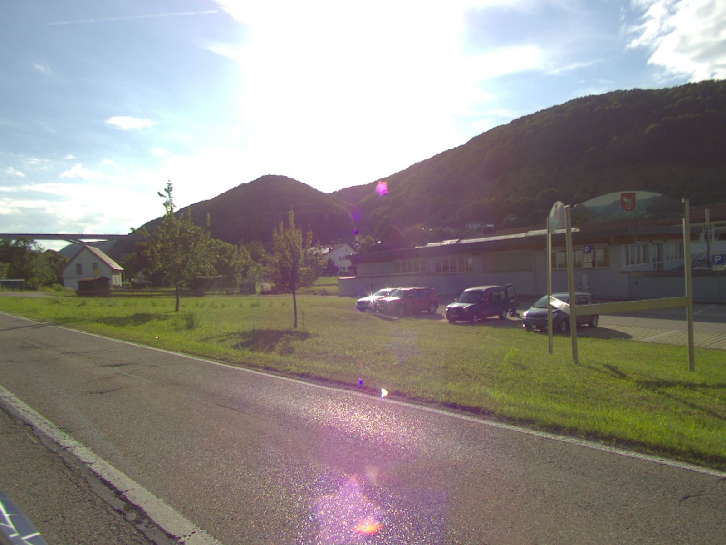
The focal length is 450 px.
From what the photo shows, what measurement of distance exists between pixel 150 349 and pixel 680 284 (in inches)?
1266

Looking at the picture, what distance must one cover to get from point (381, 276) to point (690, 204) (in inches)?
1641

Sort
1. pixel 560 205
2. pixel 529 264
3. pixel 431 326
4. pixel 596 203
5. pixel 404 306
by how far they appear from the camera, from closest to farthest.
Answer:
pixel 596 203
pixel 560 205
pixel 431 326
pixel 404 306
pixel 529 264

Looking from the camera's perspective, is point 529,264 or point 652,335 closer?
point 652,335

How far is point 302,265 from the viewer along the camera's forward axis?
17.5 m

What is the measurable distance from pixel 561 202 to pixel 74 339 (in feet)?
39.5

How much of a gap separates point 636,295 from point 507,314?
12757 millimetres

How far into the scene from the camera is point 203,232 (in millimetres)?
24238

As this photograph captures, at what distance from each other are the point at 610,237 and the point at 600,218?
88.3 ft

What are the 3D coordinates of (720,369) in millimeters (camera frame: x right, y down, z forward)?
(7890, 2071, 10182)

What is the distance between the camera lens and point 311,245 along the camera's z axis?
18352 mm

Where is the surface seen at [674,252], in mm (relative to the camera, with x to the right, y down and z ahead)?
(30251, -1905, 44720)

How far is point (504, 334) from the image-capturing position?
61.6 ft

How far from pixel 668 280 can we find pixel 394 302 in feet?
60.3

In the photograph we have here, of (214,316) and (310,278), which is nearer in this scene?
(310,278)

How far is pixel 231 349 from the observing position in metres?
11.2

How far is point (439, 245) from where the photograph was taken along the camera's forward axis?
173 ft

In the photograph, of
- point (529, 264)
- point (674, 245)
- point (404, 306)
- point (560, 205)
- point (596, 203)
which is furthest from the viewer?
point (674, 245)

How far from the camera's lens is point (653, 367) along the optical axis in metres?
9.65

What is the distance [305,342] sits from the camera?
1231 centimetres

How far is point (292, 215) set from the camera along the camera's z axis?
59.2 feet

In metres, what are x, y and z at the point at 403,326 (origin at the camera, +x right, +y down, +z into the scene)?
(2.07, 2.67, 23.11)

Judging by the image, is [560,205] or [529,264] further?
[529,264]
